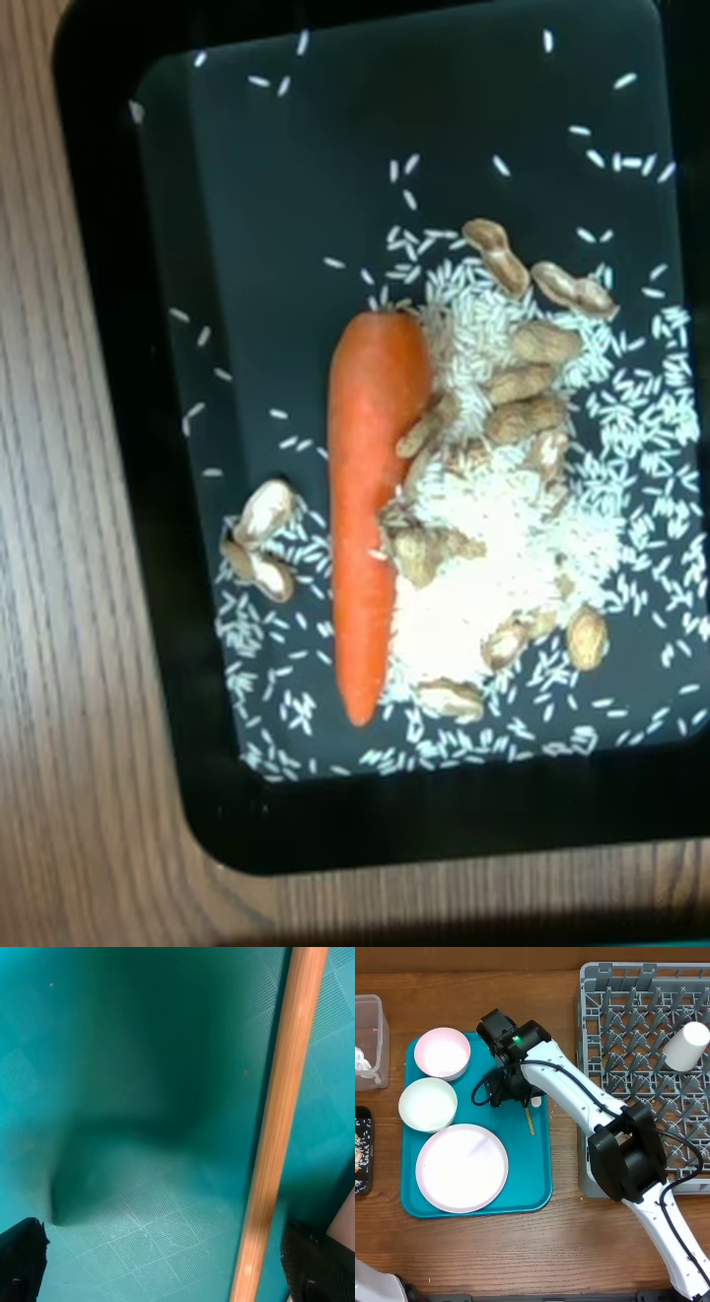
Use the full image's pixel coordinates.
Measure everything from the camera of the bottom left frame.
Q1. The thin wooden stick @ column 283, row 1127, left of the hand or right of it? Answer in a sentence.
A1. The lateral correction needed for the thin wooden stick @ column 283, row 1127 is to the right.

